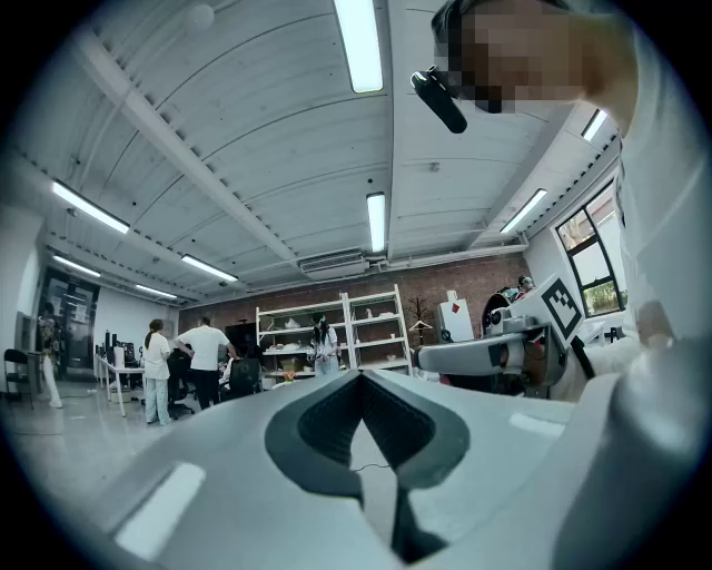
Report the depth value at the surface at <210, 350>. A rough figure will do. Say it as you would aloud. six feet
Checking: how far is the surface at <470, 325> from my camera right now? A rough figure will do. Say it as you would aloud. nine feet
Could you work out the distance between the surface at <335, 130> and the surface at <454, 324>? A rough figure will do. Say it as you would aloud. eleven feet
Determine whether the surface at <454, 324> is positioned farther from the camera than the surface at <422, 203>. yes
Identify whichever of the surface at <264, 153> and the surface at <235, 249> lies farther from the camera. the surface at <235, 249>
